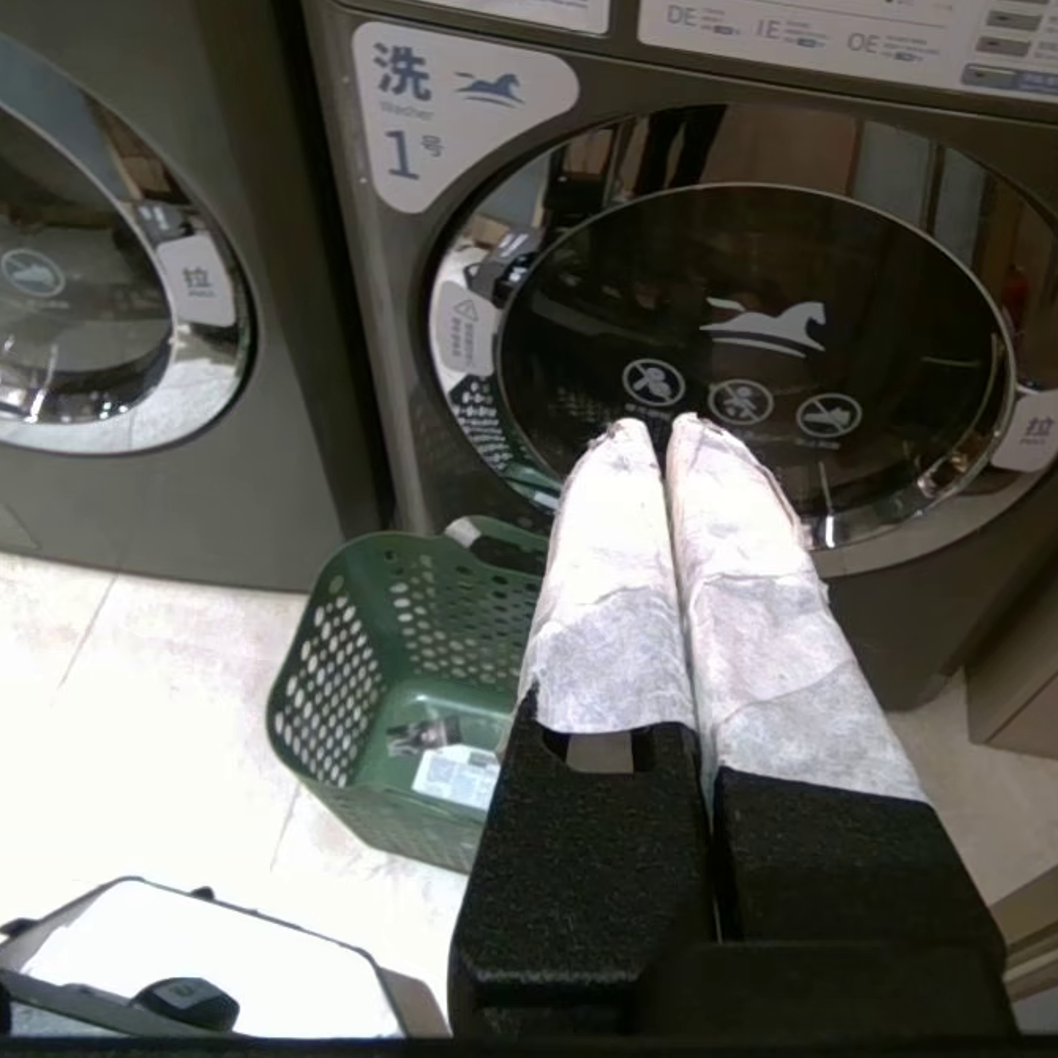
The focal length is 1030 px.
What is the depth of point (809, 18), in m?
0.55
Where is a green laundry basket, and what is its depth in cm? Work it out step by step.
Position in the image: (382, 679)
Endpoints: (355, 836), (438, 535)
Apparent span = √((438 - 355)² + (836 - 535)²) = 312 px
True span ≈ 32.4 cm
Depth = focal length · true span / apparent span = 1030 · 32.4 / 312 = 107.0 cm
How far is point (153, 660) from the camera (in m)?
1.26
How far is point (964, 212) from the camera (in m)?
0.65
